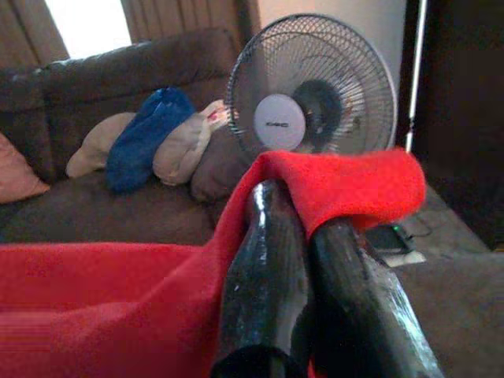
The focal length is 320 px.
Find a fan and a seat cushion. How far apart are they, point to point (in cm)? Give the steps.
Fan: at (310, 88), depth ≈ 60.9 cm
Seat cushion: at (79, 210), depth ≈ 100.2 cm
Gap across the image ≈ 71.0 cm
Depth gap = 100.2 − 60.9 = 39.3 cm
Distance = √(gap across the image² + depth gap²) = √(71.0² + 39.3²) = 81.2 cm
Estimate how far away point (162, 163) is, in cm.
101.5
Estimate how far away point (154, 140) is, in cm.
100.4
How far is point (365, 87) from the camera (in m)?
0.532
